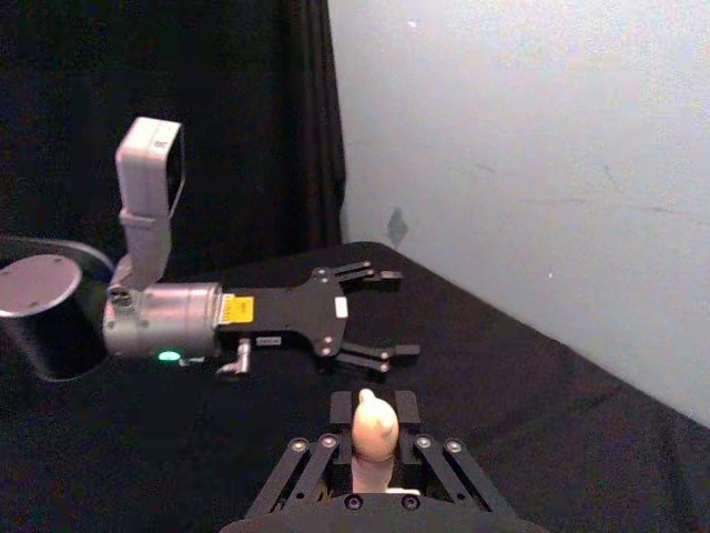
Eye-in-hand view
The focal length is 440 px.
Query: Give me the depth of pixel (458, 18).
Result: 54.8 centimeters
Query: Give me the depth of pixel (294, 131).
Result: 91.4 centimeters
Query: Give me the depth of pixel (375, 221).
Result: 86.7 centimeters
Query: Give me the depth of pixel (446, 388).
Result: 44.4 centimeters
